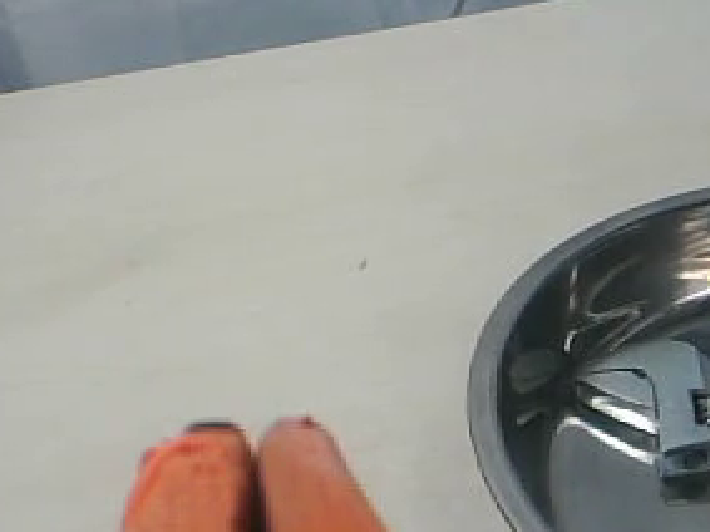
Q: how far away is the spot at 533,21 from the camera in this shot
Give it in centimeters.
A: Roughly 69.1 cm.
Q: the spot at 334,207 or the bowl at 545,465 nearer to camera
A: The bowl at 545,465.
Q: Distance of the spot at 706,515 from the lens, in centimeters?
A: Roughly 37.6 cm.
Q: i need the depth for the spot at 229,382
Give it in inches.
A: Roughly 17.7 in.
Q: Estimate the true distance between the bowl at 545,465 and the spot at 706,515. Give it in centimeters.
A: Roughly 4.7 cm.
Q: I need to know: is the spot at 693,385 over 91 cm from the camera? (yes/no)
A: No.
